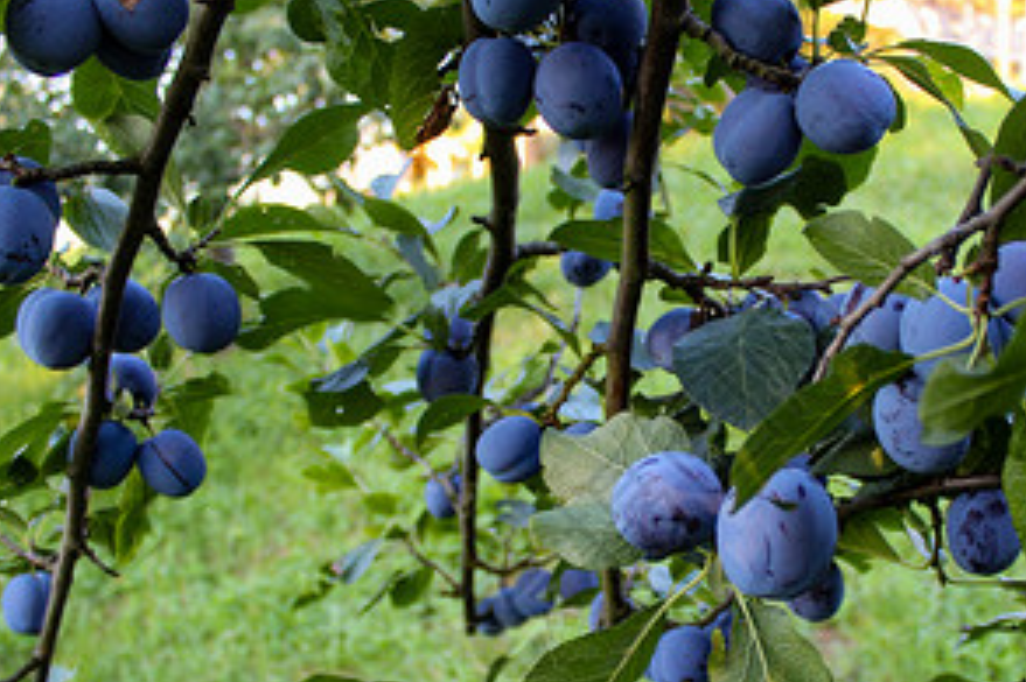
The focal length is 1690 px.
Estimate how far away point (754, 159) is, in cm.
55.2
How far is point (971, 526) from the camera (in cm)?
52.9
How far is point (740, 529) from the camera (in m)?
0.45
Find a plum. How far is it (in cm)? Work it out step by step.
Position in the image: (779, 536)
Edge pixels: (733, 582), (821, 484)
Size in pixels = √((821 − 733)² + (582 − 484)²) = 132 px
Actual size ≈ 3.4 cm
Distance = focal length × actual size ÷ size in pixels = 1690 × 3.4 ÷ 132 = 43.5 cm
